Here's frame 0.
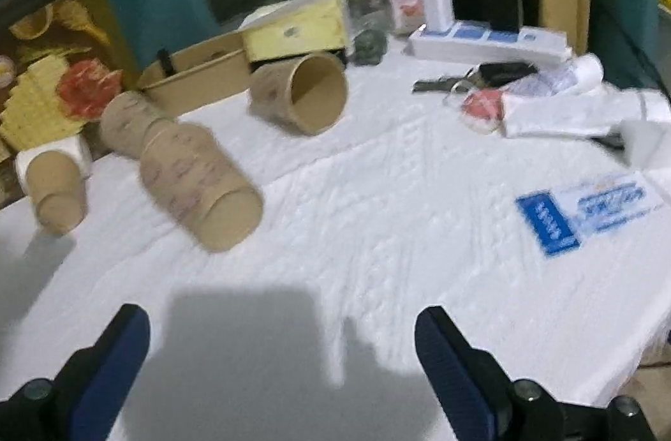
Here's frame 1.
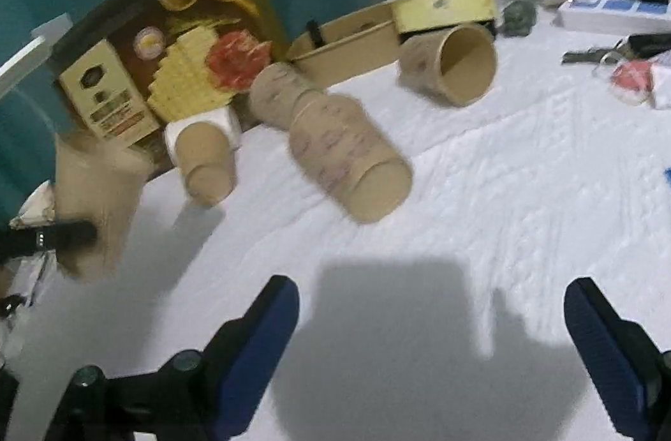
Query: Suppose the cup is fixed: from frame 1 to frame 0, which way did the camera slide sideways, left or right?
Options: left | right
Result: right
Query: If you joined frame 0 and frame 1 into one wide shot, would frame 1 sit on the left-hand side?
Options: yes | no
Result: yes
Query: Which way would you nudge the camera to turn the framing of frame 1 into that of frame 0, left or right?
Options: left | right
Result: right
